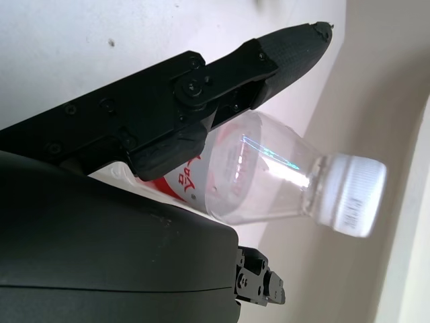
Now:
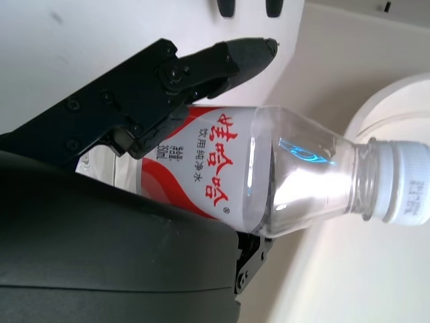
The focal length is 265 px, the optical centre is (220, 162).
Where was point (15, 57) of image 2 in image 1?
[79, 79]
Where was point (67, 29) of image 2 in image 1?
[121, 45]
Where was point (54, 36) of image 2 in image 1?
[111, 53]
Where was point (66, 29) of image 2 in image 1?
[120, 45]
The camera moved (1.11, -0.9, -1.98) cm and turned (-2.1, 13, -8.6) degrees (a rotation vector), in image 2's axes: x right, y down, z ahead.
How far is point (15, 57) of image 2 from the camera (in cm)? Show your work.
Same point in image 1: (79, 79)
Lens distortion: small
Without the rotation = (79, 79) rotated by (2.1, -13, 8.6) degrees = (5, 25)
Shift in y = 25 - 57 = -32 px
Pixels from centre = 25 - 162 = -137 px
Depth = (focal length * move down - pixels from centre * move ahead) / shift = (265 * (-0.9) - (-137) * (-1.98)) / (-32) = (-238.5 - 271.26) / (-32) = -509.76 / (-32) = 15.9 cm
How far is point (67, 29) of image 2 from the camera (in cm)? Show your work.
Same point in image 1: (121, 45)
Lens distortion: small
Without the rotation = (121, 45) rotated by (2.1, -13, 8.6) degrees = (65, -1)
Shift in y = -1 - 29 = -30 px
Pixels from centre = -1 - 162 = -163 px
Depth = (focal length * move down - pixels from centre * move ahead) / shift = (265 * (-0.9) - (-163) * (-1.98)) / (-30) = (-238.5 - 322.74) / (-30) = -561.24 / (-30) = 18.7 cm
